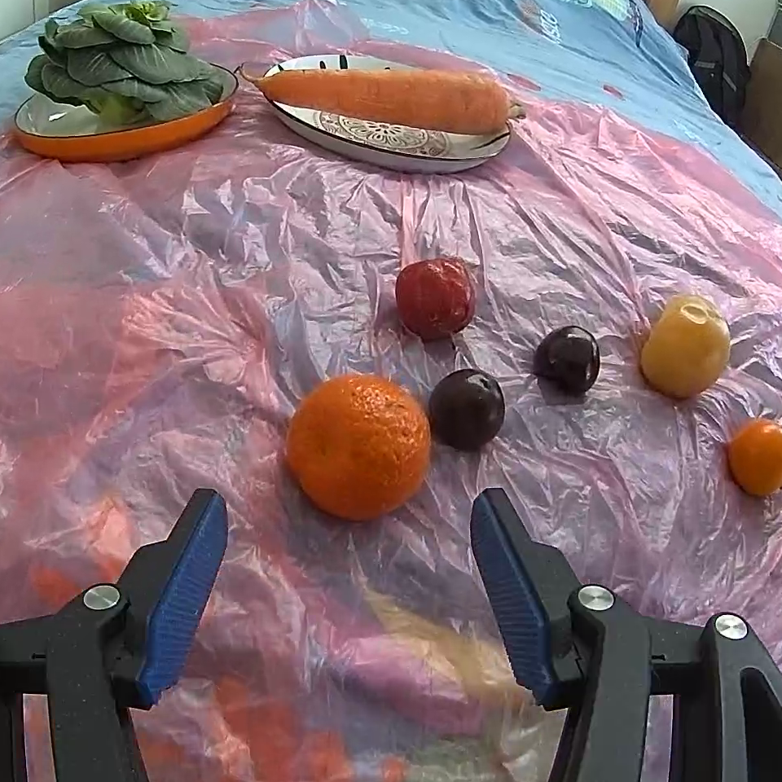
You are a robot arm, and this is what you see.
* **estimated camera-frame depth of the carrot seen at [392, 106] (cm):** 30.5
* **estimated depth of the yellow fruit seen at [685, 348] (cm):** 19.8
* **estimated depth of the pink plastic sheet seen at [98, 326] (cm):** 16.8
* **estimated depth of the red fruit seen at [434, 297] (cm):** 19.9
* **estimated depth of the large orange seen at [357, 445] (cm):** 14.1
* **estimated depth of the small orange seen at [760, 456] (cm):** 17.7
